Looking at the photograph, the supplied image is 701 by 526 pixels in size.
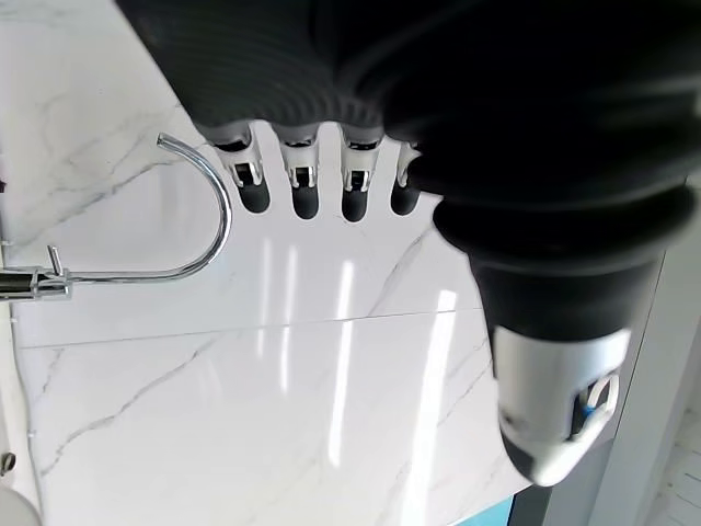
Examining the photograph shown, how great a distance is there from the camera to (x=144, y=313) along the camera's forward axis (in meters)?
0.58

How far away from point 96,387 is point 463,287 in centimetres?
82.1

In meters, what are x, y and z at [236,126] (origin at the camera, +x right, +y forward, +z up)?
(-0.030, 0.084, 0.039)

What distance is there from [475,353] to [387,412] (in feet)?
1.08

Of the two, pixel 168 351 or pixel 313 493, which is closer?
pixel 168 351

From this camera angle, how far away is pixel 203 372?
2.120 ft

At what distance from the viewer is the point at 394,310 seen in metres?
0.82

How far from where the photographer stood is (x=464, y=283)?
0.92 m

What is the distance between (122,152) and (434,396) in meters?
0.90

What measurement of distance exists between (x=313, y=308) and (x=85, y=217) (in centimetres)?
40.3

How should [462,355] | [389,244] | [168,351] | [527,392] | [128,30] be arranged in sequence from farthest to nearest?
[462,355] → [389,244] → [168,351] → [128,30] → [527,392]

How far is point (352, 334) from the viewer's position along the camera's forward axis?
778 mm

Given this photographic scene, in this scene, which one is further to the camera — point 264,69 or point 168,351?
point 168,351

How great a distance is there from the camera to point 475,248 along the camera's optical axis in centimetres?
6.4

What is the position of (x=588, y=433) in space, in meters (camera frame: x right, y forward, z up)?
(0.056, 0.083, -0.036)

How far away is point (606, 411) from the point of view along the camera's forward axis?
0.08m

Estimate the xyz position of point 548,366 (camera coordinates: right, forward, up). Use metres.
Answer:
(0.043, 0.078, -0.019)

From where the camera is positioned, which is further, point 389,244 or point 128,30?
point 389,244

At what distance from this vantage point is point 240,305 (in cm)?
64.7

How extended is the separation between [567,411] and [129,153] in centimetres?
63.7

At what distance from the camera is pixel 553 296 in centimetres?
6.3

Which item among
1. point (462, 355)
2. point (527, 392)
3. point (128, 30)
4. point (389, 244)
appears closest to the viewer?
point (527, 392)

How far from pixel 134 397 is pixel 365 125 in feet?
2.32
